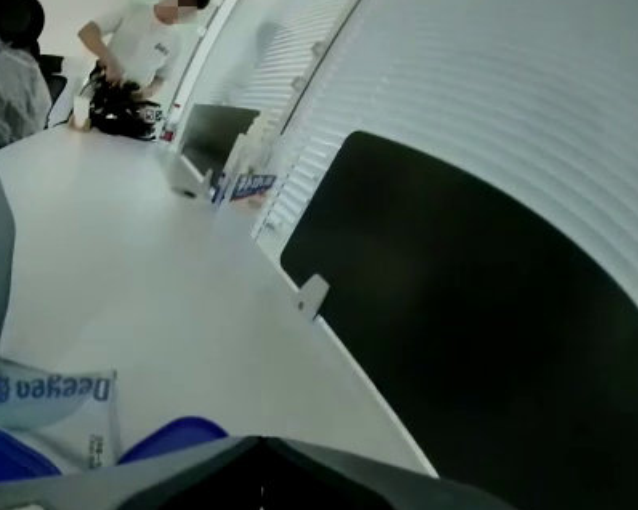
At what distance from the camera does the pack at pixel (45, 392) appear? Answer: Looks like 66 millimeters.
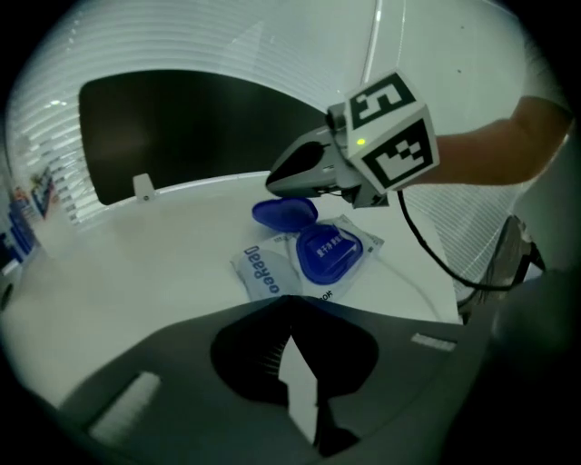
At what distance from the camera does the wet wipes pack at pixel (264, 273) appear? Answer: Looks like 133 millimeters.
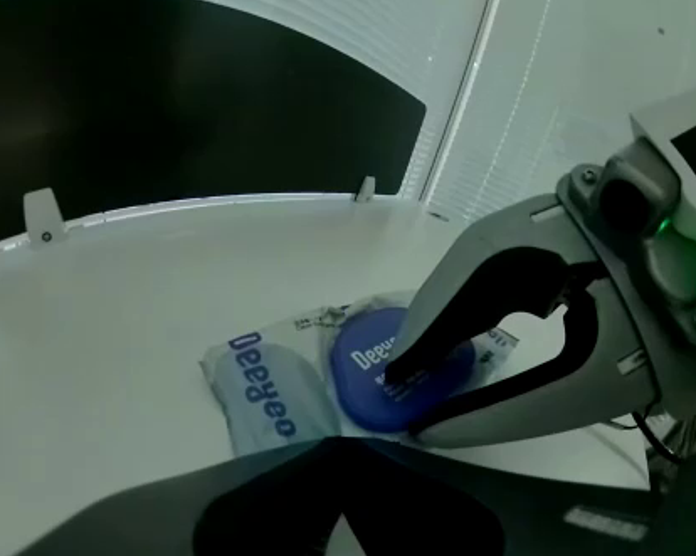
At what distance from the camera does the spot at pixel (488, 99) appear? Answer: Looks like 636 millimeters.
